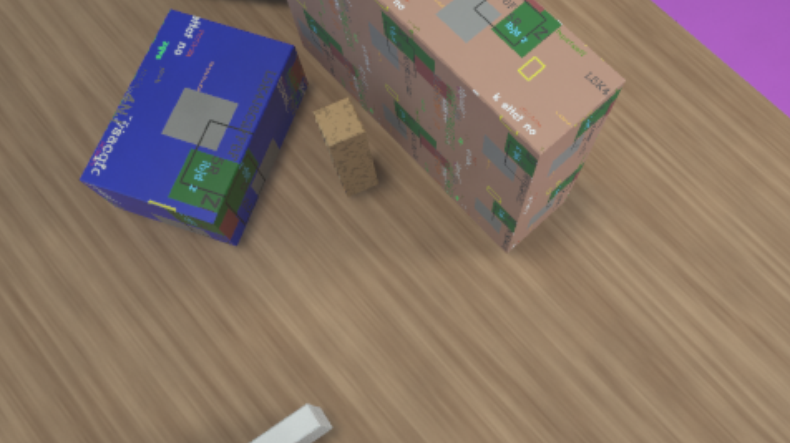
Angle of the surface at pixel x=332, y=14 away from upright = 0 deg
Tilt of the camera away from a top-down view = 19 deg
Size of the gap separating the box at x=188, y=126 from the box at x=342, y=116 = 4 cm
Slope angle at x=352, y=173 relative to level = 90 deg
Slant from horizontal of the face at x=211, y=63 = 0 deg
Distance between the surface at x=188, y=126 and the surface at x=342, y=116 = 10 cm
